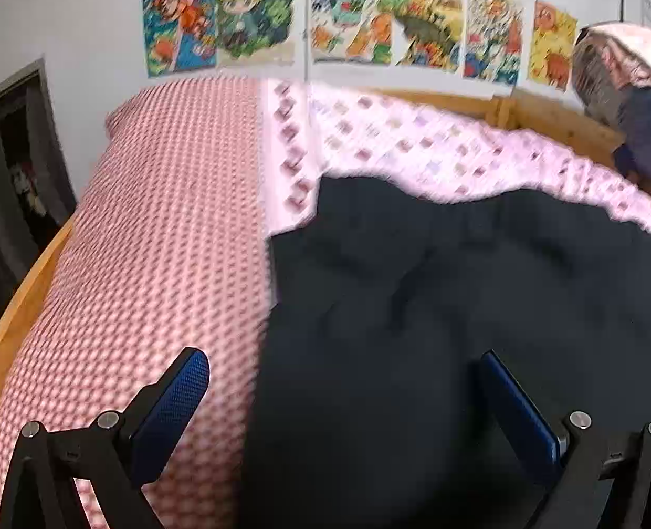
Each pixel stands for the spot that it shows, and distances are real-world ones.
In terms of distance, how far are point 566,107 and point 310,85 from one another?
0.86 meters

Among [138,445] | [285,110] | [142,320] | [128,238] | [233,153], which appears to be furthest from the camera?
[285,110]

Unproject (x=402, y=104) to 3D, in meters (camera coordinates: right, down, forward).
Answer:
(0.128, -0.270, 0.489)

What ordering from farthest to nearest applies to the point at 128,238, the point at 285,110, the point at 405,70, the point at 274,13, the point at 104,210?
the point at 405,70 → the point at 274,13 → the point at 285,110 → the point at 104,210 → the point at 128,238

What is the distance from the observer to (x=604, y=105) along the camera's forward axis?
0.52 m

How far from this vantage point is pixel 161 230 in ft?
0.76

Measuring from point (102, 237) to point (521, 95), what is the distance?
1269 millimetres

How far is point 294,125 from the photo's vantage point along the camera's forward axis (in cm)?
37.9

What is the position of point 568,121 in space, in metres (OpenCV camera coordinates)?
(0.729, -0.436, 0.708)

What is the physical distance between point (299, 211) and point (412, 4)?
977mm

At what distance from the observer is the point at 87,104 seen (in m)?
0.84

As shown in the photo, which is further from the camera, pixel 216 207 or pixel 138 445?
pixel 216 207

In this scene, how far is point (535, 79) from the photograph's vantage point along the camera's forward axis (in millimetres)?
947

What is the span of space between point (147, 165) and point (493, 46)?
120.6 centimetres

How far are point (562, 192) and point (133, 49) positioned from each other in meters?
1.25

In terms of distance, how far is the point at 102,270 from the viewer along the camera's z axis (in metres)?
0.20

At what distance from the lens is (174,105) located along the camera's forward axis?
1.111 feet

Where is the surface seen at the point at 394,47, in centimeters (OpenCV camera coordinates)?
(21.6, -71.8, 88.2)

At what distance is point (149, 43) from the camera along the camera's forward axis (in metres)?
0.77

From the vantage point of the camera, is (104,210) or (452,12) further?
(452,12)

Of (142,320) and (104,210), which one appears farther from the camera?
(104,210)

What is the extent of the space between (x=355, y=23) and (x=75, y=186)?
1236mm

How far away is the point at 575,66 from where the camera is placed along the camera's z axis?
0.59 metres
